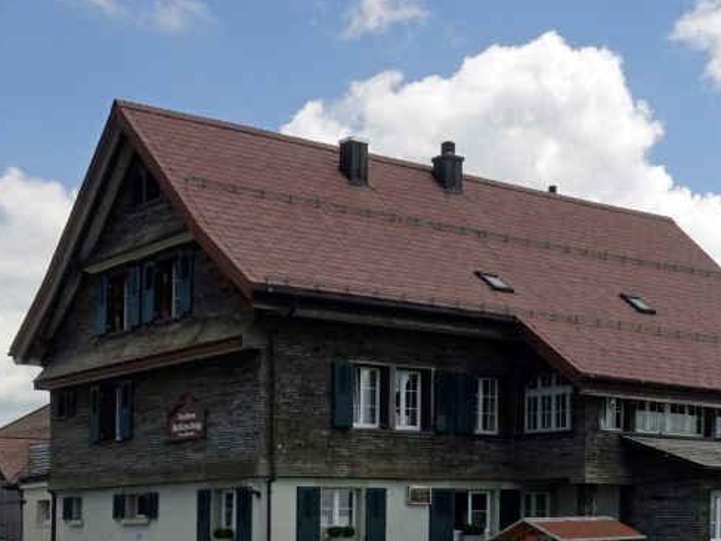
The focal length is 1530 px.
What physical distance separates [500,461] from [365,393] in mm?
4154

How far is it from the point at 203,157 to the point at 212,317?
4.42 m

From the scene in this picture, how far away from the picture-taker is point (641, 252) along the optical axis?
150ft

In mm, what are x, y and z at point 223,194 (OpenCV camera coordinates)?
(-3119, -1747, 35593)

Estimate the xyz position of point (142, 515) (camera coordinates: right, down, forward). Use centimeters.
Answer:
(-519, 586, 3726)

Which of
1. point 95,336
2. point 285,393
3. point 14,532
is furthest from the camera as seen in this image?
point 14,532

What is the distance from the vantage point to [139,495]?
3771cm

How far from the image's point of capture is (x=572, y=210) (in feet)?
150

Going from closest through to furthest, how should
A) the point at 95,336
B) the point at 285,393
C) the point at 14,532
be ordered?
the point at 285,393, the point at 95,336, the point at 14,532

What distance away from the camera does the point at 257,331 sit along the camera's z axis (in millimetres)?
32513

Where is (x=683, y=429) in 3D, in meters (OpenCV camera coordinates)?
(7.99, 3.95, 37.37)

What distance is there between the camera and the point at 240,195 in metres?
35.8

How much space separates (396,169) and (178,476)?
36.2ft

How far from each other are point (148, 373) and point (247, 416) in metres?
5.73

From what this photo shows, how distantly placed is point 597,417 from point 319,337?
694 centimetres

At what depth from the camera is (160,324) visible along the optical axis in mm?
37162

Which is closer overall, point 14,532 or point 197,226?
point 197,226

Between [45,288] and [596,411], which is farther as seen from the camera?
[45,288]

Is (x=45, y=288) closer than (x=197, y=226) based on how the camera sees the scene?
No

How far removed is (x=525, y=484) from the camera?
36379 millimetres

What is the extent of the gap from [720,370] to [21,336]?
1891 cm

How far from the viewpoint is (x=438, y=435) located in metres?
35.0

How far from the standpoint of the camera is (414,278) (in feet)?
116
